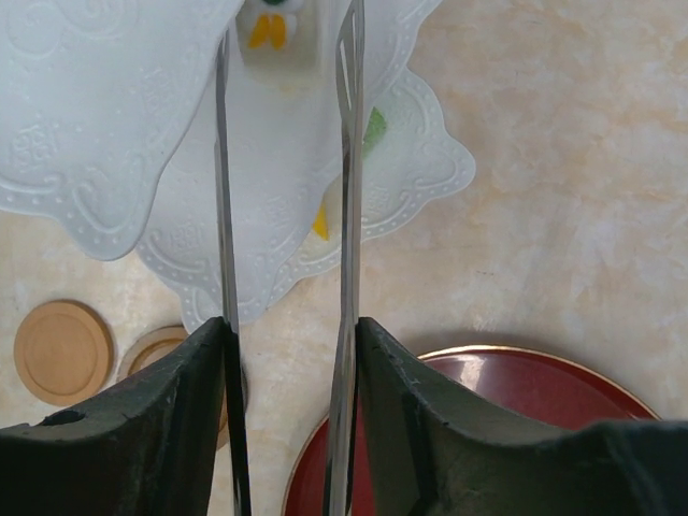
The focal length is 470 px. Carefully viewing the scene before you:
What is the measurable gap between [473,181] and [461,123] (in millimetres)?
44

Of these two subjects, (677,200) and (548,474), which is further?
(677,200)

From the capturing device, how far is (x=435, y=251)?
361mm

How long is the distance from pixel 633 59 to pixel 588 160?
77 millimetres

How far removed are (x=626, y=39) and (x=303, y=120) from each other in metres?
0.272

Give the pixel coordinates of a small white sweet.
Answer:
(280,27)

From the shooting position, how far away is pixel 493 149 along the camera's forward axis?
356 mm

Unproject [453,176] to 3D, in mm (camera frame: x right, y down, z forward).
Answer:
(77, -58, 339)

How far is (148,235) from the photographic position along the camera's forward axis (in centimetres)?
23.1

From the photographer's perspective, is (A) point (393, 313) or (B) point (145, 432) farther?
(A) point (393, 313)

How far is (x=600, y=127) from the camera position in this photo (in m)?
0.352

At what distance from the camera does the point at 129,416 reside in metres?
0.069

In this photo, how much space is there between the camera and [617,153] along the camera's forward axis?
35.2 cm

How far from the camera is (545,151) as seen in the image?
0.355 meters

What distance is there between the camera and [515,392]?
357mm

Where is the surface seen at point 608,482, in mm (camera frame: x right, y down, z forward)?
(20, 17, 37)

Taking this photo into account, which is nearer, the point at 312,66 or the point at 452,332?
the point at 312,66

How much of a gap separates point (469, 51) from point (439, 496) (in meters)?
0.354
